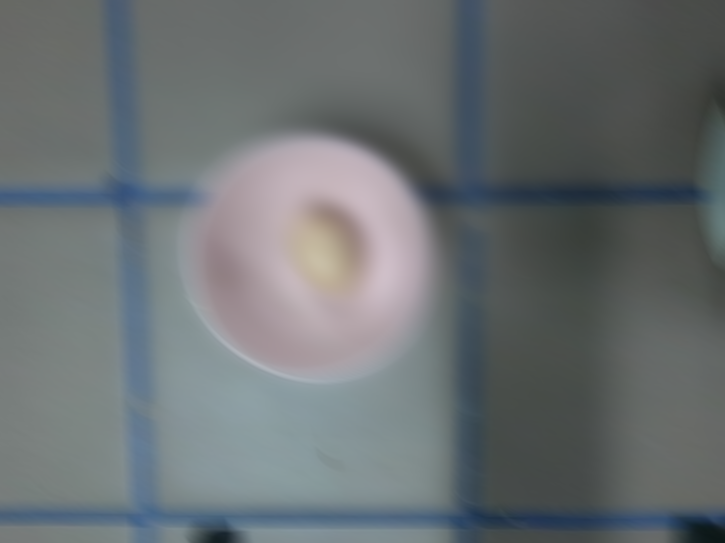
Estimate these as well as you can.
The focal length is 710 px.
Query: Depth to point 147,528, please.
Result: approximately 21.3 in
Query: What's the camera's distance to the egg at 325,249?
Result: approximately 18.2 in
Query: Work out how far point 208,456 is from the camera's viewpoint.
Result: approximately 20.9 in
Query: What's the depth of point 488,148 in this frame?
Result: approximately 19.2 in
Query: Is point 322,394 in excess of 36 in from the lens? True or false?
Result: false
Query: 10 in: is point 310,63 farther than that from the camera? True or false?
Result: true
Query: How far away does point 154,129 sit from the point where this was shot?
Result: approximately 19.8 in
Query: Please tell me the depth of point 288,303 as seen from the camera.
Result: approximately 19.7 in
